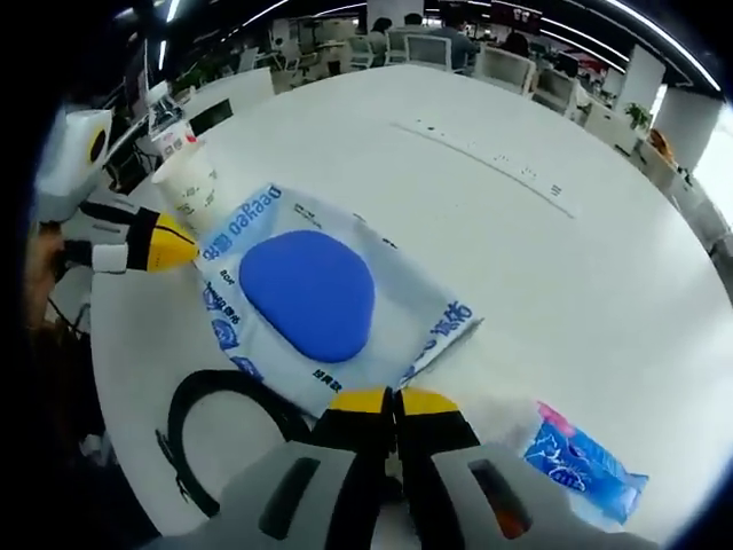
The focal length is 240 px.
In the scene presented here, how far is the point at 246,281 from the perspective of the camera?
0.155m

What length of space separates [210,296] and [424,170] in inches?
9.60

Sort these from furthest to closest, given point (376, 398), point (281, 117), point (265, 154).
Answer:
point (281, 117) > point (265, 154) > point (376, 398)

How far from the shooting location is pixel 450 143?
11.20 inches

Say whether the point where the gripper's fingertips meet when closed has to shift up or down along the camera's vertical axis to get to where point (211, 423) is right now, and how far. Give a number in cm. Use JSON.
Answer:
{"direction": "down", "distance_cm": 4.5}

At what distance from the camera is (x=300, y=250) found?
0.535ft

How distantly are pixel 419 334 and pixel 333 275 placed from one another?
2.57 inches

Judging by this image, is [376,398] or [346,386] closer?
[376,398]

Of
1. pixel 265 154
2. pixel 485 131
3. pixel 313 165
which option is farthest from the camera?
pixel 485 131

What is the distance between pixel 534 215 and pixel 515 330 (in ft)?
0.452

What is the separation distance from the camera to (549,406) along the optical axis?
12.4 cm

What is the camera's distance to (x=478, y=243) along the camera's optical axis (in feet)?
0.636

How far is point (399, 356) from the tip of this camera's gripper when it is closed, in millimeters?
14

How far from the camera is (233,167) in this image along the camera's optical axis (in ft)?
0.880

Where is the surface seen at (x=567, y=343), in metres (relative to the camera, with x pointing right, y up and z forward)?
(0.145, -0.050, 0.147)

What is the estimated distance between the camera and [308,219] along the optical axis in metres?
0.179

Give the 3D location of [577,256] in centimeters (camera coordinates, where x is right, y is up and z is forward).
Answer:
(20.0, 2.5, 19.1)

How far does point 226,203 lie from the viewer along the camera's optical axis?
227 mm

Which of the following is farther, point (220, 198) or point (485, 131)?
point (485, 131)

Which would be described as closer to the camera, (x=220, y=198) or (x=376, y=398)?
(x=376, y=398)

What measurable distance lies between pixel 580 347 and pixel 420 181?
0.219m

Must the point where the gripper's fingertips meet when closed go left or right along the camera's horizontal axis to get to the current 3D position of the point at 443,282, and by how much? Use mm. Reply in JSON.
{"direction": "right", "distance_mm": 32}

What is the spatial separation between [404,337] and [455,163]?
222 mm

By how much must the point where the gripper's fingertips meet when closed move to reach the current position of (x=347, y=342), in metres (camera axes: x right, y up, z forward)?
(-0.033, 0.020, 0.009)

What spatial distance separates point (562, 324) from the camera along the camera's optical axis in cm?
15.5

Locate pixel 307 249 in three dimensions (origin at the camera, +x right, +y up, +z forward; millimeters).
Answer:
(-55, 22, 163)

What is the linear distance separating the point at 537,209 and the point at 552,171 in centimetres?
12.9
